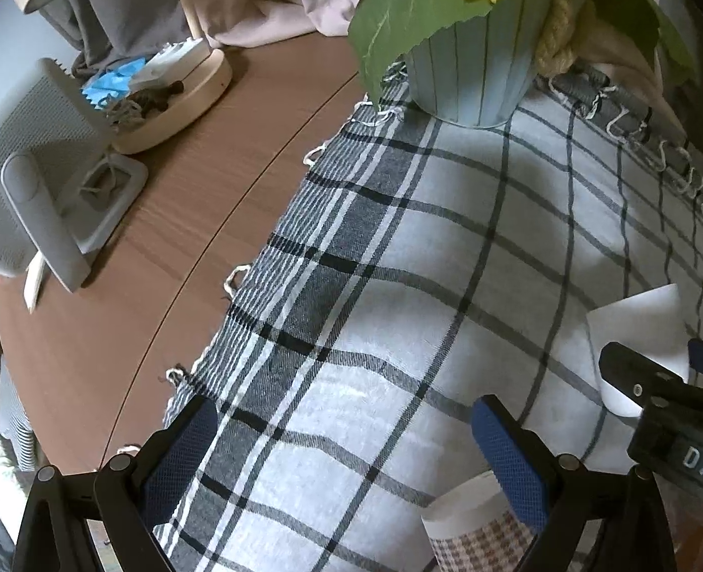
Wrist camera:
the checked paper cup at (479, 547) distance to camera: 8.4 cm
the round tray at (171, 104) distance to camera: 24.3 cm
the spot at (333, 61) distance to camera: 28.2 cm
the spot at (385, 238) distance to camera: 18.9 cm
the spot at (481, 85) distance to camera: 17.2 cm
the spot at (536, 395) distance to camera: 14.7 cm
